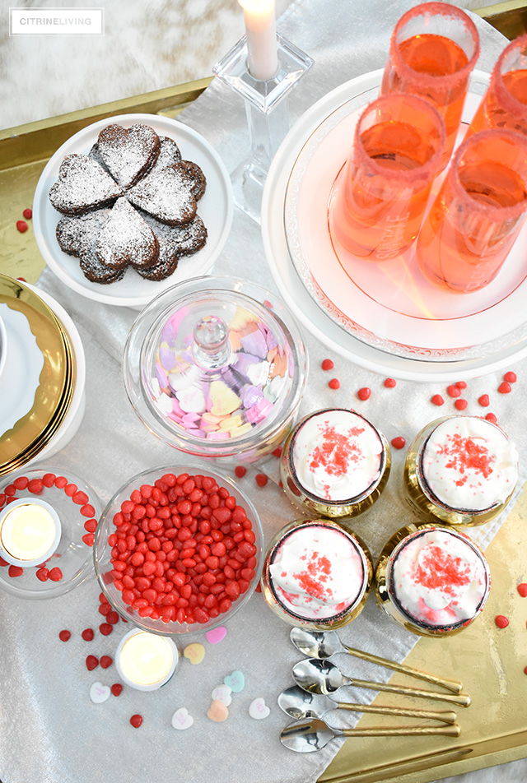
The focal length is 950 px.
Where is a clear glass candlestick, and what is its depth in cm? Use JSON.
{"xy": [262, 114], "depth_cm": 91.8}
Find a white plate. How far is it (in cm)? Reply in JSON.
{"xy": [132, 280], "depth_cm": 93.8}
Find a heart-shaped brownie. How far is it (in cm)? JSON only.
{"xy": [82, 186], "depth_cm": 91.4}
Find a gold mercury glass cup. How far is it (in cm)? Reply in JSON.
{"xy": [460, 470], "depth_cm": 86.6}
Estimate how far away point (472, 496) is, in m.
0.861
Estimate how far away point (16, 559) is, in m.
0.915
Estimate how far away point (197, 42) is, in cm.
105.8
